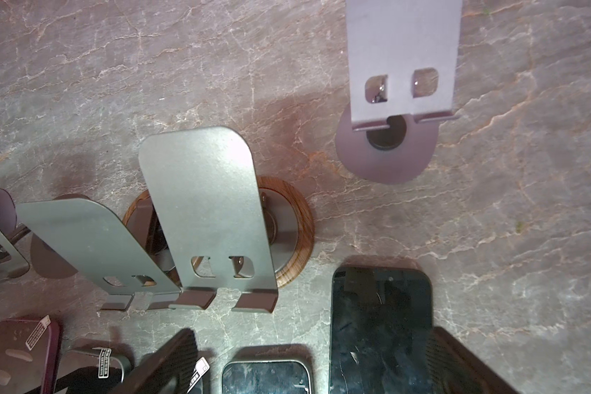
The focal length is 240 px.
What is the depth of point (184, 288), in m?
0.161
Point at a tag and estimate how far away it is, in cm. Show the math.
Location: (40, 327)
Edge pixels: (27, 347), (48, 316)
Span in pixels = √((48 - 27)² + (347 - 316)²) = 37 px
Physical span ≈ 3.5 cm
Depth = focal length × physical span / span in pixels = 240 × 3.5 / 37 = 22.7 cm
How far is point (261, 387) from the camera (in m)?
0.178
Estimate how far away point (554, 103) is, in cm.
18.7
